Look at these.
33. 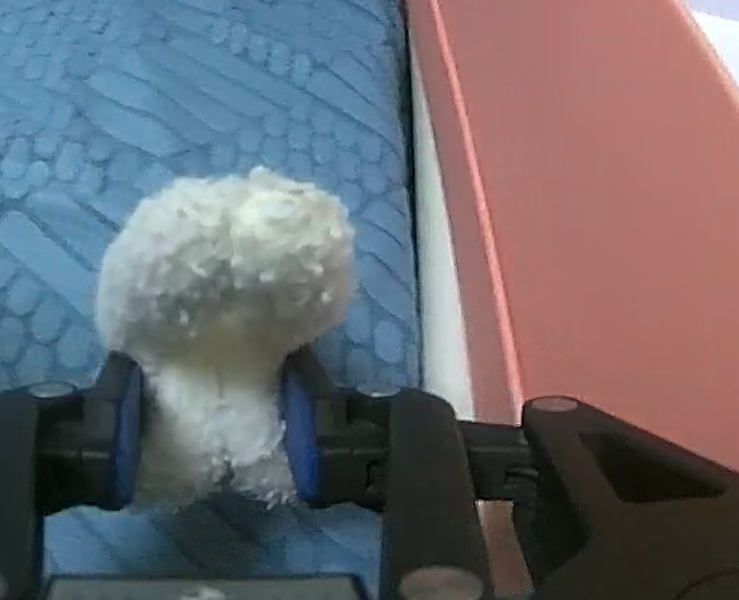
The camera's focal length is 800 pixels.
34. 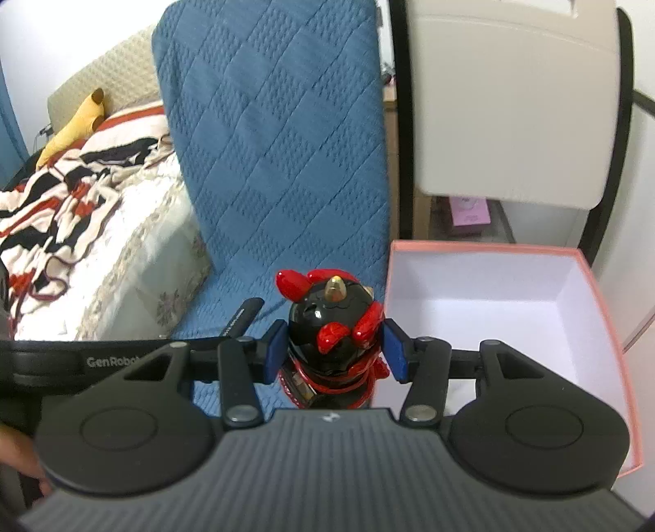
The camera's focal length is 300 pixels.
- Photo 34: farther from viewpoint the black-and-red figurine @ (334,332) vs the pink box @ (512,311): pink box
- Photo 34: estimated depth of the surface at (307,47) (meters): 0.298
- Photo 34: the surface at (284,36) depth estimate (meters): 0.295
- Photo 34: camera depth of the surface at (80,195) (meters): 0.619
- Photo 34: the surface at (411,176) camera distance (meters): 0.370
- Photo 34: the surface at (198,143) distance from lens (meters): 0.421
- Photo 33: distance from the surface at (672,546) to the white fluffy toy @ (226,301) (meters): 0.071
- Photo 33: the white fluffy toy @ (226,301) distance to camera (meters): 0.114
